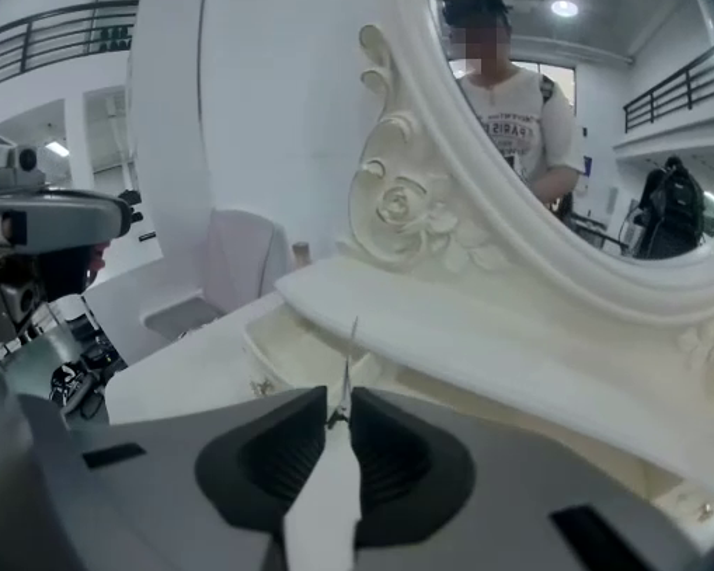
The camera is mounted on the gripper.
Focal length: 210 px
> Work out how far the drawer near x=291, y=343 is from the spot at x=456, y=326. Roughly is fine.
21 cm.
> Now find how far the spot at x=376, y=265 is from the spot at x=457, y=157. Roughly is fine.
18 cm.
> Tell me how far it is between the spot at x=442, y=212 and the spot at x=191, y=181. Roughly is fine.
88 cm.
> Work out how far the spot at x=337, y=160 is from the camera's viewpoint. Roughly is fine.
32 cm.
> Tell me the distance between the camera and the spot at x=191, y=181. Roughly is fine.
62 cm.
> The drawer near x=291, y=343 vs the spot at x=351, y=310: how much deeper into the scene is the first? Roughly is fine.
5 cm.
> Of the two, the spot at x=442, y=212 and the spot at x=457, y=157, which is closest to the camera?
The spot at x=457, y=157.
